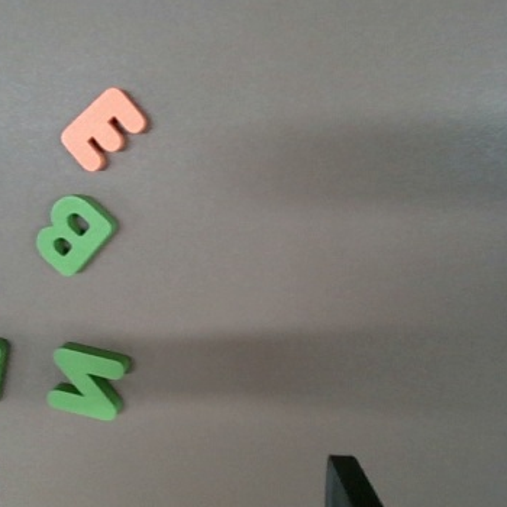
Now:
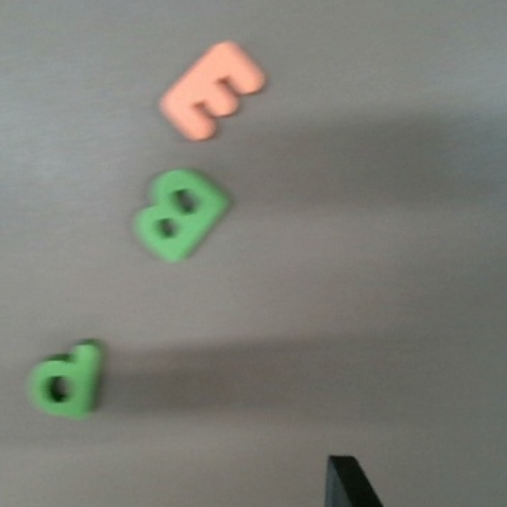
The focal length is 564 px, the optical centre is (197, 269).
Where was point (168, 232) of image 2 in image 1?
[64, 250]
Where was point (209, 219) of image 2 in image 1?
[98, 240]
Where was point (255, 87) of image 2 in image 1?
[142, 127]
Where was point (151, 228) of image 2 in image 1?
[50, 245]
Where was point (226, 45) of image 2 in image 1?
[117, 90]
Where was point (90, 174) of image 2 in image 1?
[0, 194]
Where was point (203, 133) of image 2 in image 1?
[97, 165]
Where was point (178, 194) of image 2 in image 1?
[73, 217]
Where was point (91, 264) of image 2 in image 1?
[0, 272]
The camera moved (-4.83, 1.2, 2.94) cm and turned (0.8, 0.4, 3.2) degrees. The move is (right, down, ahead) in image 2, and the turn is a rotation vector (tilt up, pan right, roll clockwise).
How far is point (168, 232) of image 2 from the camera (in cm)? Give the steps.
Same point in image 1: (64, 250)
Lens distortion: small
Without the rotation = (64, 250) rotated by (-0.8, -0.4, -3.2) degrees = (59, 265)
Disparity in x = 59 - 168 = -109 px
Pixels from centre = 59 - 197 = -138 px
Depth = (focal length · move right - pixels from centre · move ahead) / disparity = (564 · (-4.83) - (-138) · 2.94) / (-109) = (-2724.12 - (-405.72)) / (-109) = -2318.4 / (-109) = 21.3 cm
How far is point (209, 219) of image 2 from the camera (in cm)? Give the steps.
Same point in image 1: (98, 240)
Lens distortion: small
Without the rotation = (98, 240) rotated by (-0.8, -0.4, -3.2) degrees = (93, 254)
Disparity in x = 93 - 209 = -116 px
Pixels from centre = 93 - 197 = -104 px
Depth = (focal length · move right - pixels from centre · move ahead) / disparity = (564 · (-4.83) - (-104) · 2.94) / (-116) = (-2724.12 - (-305.76)) / (-116) = -2418.36 / (-116) = 20.8 cm
